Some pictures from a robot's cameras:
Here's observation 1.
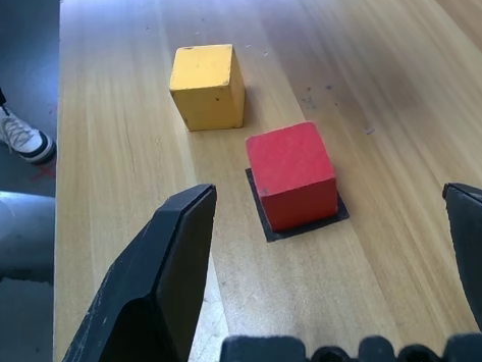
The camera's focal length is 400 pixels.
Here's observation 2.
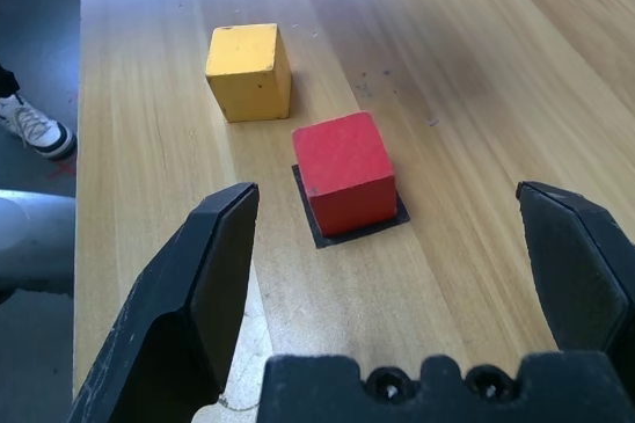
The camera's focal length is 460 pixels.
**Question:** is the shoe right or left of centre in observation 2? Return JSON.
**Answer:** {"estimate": "left"}

